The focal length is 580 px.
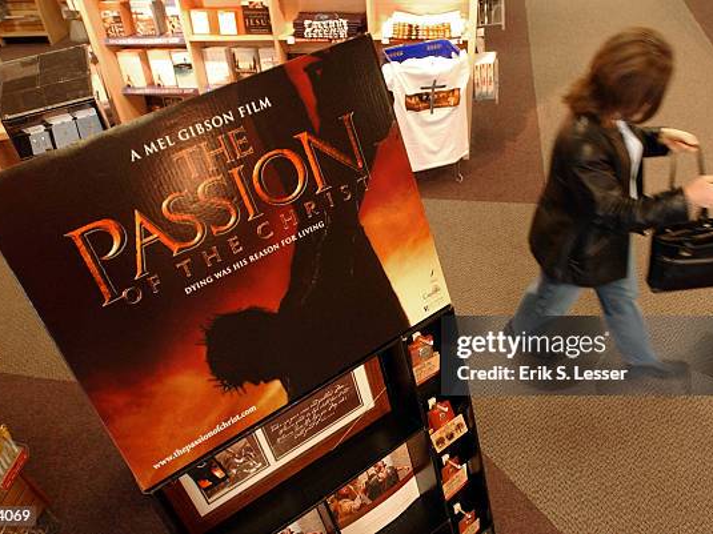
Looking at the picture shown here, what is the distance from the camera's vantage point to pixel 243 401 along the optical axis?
3.45 ft

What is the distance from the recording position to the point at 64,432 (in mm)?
2738

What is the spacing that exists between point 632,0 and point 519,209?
4.59 m

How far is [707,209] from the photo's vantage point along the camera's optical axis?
186 centimetres

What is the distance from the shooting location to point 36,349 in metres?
3.20

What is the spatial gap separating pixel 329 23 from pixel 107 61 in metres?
1.82

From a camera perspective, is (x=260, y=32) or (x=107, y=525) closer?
(x=107, y=525)

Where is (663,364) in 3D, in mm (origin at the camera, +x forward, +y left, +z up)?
(2618, -1387, -440)

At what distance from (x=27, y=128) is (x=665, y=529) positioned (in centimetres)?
382

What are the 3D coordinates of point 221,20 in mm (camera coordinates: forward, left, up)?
(4121, 944, 1730)

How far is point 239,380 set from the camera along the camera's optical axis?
1035 millimetres

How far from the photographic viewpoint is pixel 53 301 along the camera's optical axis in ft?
2.74

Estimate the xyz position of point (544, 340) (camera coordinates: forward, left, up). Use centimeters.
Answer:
(277, -90, -35)

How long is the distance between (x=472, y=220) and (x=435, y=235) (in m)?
0.29

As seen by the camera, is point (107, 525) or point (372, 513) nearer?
point (372, 513)

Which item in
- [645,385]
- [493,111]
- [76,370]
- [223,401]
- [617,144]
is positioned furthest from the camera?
[493,111]

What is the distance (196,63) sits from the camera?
4.37m

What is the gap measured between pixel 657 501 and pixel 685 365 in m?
0.72

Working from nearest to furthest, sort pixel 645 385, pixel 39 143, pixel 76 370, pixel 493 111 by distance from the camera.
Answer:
pixel 76 370
pixel 645 385
pixel 39 143
pixel 493 111

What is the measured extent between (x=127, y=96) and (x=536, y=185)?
3.26m

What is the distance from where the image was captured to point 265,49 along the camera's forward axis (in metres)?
4.25

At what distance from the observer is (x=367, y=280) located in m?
1.13
